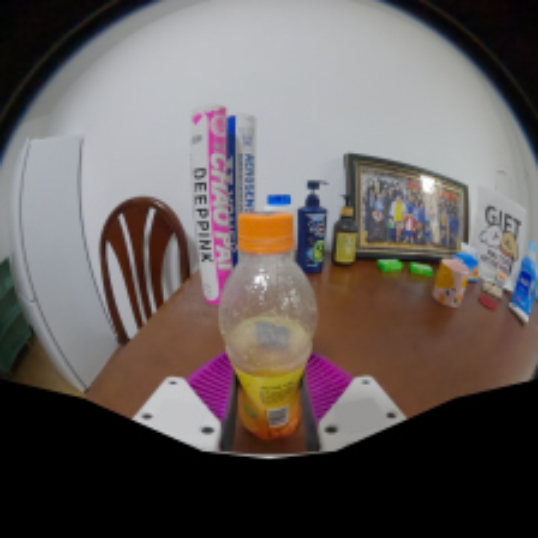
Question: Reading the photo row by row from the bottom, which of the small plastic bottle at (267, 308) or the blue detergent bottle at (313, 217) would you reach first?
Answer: the small plastic bottle

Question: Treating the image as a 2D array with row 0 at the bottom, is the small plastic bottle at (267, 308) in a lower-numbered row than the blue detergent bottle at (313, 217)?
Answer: yes

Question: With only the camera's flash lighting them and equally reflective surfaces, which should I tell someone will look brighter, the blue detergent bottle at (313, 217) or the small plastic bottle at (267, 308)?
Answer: the small plastic bottle

